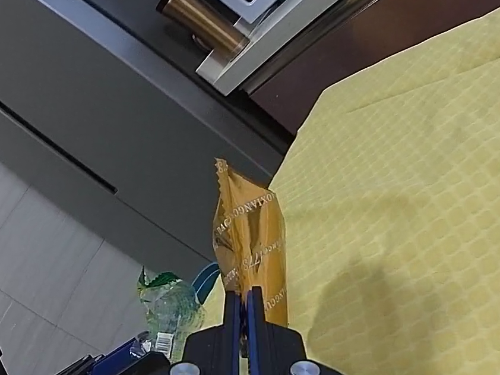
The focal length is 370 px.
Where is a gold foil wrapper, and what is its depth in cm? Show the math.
Location: (251, 243)
Edges: (213, 244), (285, 241)
Size in pixels = sqrt((285 - 213)**2 + (244 - 241)**2) = 72 px
Real size ~ 2.8 cm
Distance from the camera = focal length * real size / size in pixels = 370 * 2.8 / 72 = 14.4 cm
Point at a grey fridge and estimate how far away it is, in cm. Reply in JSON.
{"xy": [46, 50], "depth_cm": 67.1}
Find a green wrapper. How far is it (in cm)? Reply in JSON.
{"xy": [171, 300], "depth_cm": 21.8}
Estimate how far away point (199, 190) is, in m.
0.91
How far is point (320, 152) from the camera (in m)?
0.34
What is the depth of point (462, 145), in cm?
19.2
